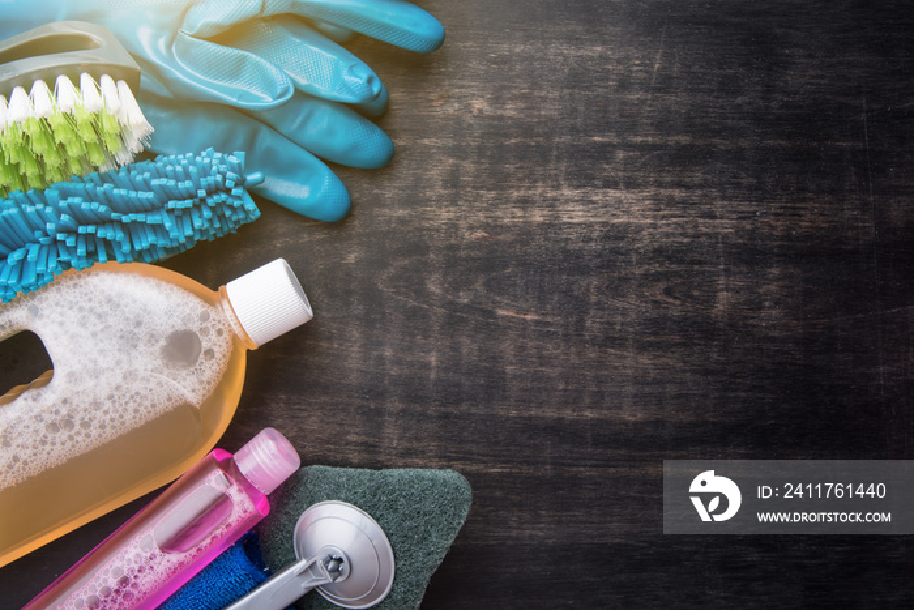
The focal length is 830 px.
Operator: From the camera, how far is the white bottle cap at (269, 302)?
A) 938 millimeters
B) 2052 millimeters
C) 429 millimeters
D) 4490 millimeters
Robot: C
